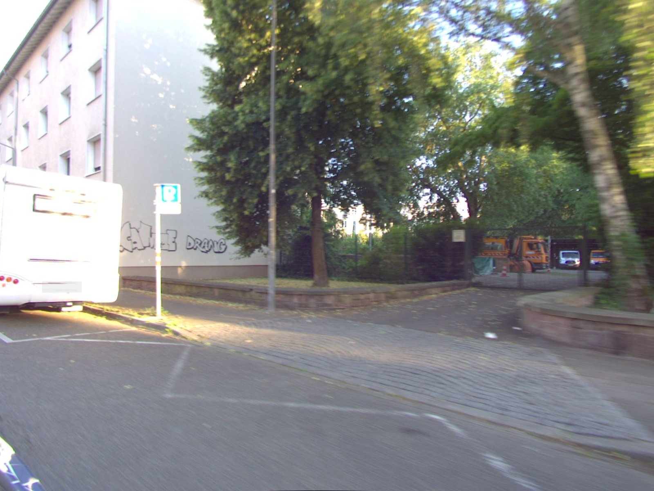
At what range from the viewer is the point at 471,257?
585 inches

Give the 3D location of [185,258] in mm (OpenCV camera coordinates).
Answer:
(-6276, 577, 18058)

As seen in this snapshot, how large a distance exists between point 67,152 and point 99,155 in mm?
3497

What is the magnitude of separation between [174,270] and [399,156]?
11.1m

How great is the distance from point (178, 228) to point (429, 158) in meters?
11.0

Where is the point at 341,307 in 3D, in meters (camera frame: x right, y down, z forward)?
(0.33, 1.45, 9.73)

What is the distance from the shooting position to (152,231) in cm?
1697

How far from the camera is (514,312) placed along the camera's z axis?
8.96 meters

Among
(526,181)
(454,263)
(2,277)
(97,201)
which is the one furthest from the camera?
(526,181)

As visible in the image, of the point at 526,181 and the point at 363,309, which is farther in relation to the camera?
the point at 526,181

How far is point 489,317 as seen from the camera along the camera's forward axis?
8.30m

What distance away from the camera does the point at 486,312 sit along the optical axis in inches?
355

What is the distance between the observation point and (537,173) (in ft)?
90.1

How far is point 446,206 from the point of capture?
2972cm

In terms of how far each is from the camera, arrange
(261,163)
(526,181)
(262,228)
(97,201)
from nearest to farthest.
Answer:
(97,201), (261,163), (262,228), (526,181)

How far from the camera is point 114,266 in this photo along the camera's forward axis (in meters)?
9.53

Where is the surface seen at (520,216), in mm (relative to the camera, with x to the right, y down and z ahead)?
(14098, -2052, 29874)

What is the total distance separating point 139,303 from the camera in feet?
38.4

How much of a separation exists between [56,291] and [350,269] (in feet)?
45.7

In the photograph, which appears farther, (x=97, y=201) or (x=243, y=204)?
(x=243, y=204)

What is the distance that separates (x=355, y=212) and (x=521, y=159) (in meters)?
16.9

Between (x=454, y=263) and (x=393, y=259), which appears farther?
(x=393, y=259)

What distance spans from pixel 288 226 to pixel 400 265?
6150 mm
